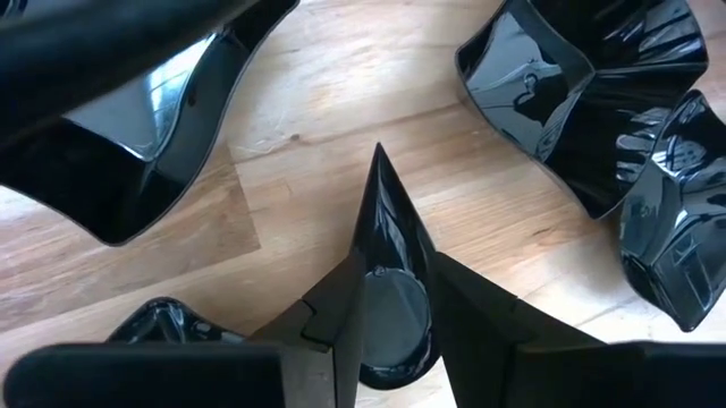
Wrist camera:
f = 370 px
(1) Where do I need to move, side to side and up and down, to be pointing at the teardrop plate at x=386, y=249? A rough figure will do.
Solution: Left by 3 millimeters, up by 0 millimeters
